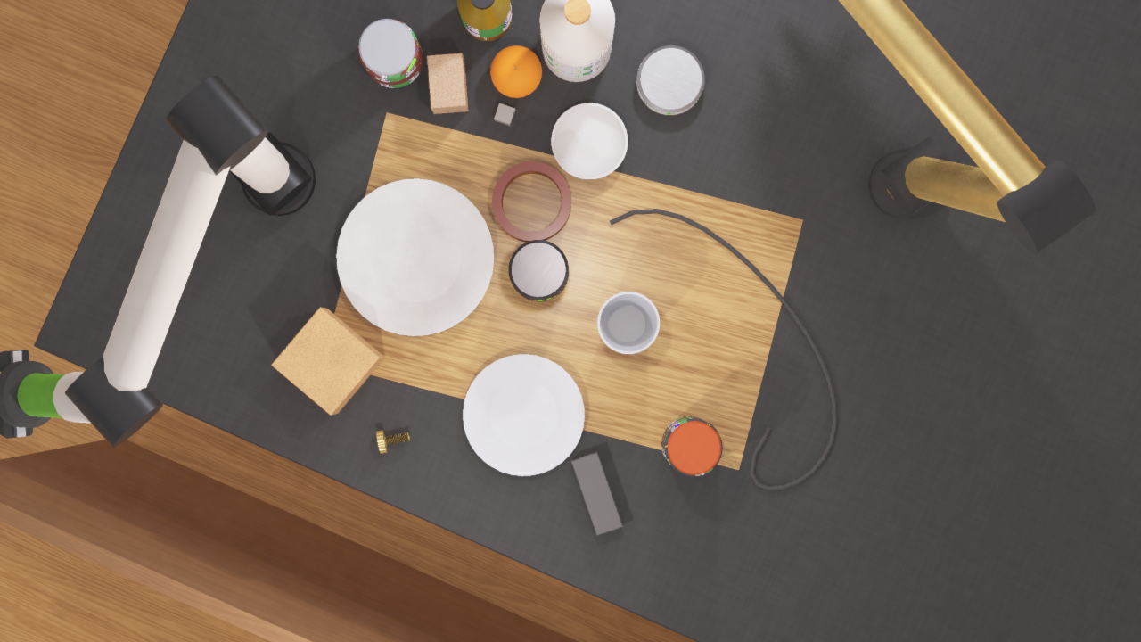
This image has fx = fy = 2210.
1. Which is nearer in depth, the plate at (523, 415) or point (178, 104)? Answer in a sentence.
In the comparison between the plate at (523, 415) and point (178, 104), the closer to the camera is point (178, 104).
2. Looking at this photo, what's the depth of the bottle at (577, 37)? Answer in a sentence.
Seen from the camera, the bottle at (577, 37) lies at a depth of 2.55 m.
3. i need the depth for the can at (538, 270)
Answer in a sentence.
Measured from the camera, the can at (538, 270) is 2.70 m away.
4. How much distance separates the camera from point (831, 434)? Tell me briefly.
From the lens, point (831, 434) is about 2.80 m away.
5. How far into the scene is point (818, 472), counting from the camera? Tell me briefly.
In camera coordinates, point (818, 472) has a depth of 2.81 m.
